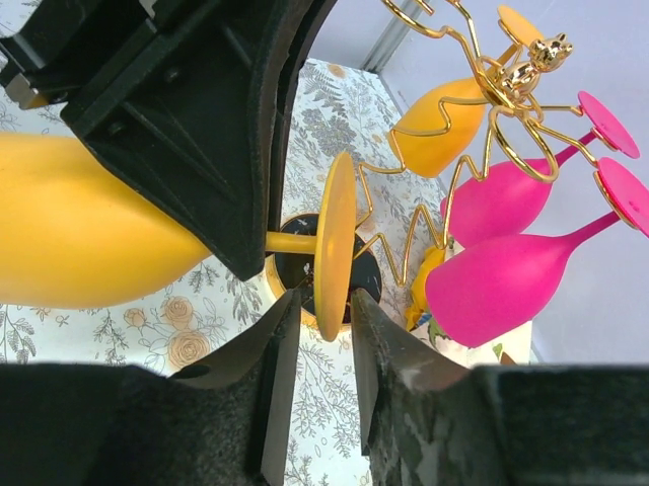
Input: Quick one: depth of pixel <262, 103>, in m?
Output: 0.12
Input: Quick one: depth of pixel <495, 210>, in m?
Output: 0.40
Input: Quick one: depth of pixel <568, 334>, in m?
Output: 0.62
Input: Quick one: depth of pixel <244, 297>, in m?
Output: 0.43
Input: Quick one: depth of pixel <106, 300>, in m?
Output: 0.15
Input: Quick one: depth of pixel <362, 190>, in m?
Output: 0.62
